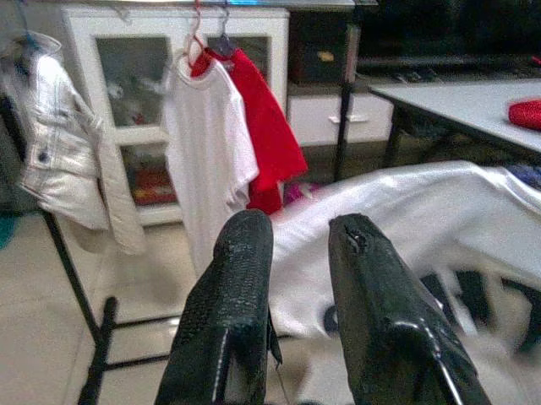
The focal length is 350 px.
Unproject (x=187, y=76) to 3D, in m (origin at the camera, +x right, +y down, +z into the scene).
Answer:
(-0.168, -0.257, 0.682)

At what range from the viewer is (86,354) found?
0.902 metres

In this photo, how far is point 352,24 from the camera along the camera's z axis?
2.296ft

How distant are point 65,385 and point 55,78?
0.745 m

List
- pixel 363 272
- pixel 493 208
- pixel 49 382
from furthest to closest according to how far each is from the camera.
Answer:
pixel 49 382 → pixel 493 208 → pixel 363 272

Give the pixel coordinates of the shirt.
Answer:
(405,219)

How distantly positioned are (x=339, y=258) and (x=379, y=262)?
1.3 cm

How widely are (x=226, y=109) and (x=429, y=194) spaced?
45.5 centimetres

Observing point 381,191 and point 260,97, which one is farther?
point 260,97

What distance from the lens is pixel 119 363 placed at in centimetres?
89.2

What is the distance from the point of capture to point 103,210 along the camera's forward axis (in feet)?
2.076

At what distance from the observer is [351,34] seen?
71.0cm

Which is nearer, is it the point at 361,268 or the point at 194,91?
the point at 361,268

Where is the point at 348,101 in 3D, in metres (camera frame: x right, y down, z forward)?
(0.177, -0.234, 0.775)

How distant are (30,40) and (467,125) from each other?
0.771 metres

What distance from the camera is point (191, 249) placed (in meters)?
0.941

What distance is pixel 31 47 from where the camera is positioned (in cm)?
56.2

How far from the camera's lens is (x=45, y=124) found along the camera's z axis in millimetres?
520
